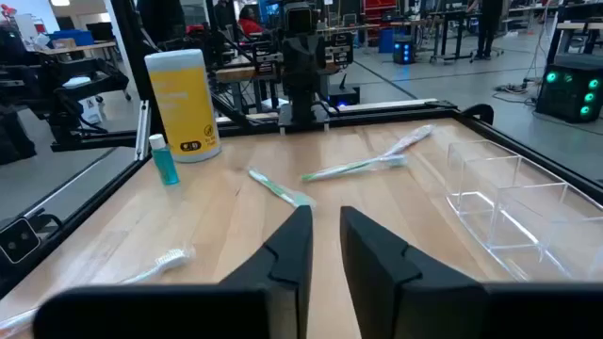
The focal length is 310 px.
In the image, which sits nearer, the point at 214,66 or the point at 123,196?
the point at 123,196

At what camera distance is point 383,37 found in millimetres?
6371

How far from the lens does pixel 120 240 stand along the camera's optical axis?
16.11 inches

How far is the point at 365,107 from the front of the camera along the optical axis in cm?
86.2

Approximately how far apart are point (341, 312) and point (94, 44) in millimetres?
5899

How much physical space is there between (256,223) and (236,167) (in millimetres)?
202

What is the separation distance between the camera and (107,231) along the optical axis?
0.434m

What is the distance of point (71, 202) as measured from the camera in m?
0.556

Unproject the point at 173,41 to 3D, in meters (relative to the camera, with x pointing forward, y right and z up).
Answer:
(1.961, -0.815, 0.812)

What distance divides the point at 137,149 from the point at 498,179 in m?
0.707

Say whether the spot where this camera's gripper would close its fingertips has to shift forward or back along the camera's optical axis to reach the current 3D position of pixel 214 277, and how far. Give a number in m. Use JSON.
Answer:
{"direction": "forward", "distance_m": 0.222}

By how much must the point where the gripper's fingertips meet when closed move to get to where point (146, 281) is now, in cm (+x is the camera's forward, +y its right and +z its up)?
(22.3, -17.9, -10.6)

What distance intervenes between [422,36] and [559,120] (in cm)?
368.4

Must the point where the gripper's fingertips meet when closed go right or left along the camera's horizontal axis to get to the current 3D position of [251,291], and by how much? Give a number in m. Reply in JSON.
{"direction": "left", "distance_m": 0.016}

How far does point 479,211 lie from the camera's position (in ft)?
1.298

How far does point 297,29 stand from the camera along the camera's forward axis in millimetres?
553

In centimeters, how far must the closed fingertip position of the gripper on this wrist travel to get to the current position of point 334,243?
26.8

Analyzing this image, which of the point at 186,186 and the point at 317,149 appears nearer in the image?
the point at 186,186

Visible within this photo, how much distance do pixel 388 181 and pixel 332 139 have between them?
21.8cm

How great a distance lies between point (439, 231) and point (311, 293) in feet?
0.583

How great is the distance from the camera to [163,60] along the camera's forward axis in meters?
0.549

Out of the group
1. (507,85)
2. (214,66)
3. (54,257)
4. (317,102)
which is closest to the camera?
(54,257)

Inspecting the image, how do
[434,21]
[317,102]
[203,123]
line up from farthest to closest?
[434,21], [317,102], [203,123]

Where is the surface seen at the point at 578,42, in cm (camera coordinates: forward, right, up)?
(322.9, 295.8, 132.7)

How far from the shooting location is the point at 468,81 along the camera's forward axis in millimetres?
4665

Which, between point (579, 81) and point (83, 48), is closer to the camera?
point (579, 81)

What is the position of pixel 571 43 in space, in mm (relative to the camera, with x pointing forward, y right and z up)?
(3273, 2929, 1336)
